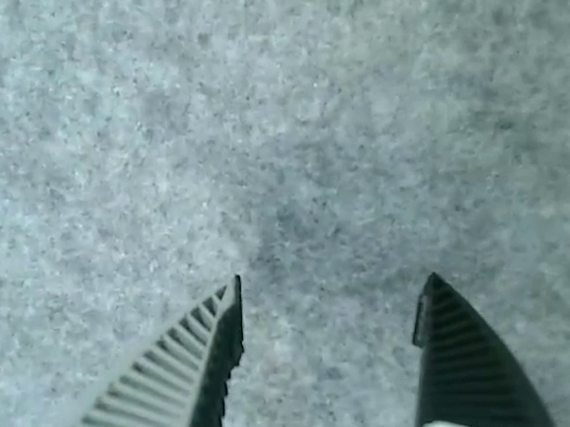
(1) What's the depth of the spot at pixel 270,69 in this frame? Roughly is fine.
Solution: Roughly 117mm.
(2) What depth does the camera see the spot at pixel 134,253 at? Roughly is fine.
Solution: Roughly 131mm.
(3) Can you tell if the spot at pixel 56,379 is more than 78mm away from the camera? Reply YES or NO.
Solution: YES.
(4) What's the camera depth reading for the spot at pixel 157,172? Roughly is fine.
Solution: Roughly 125mm.
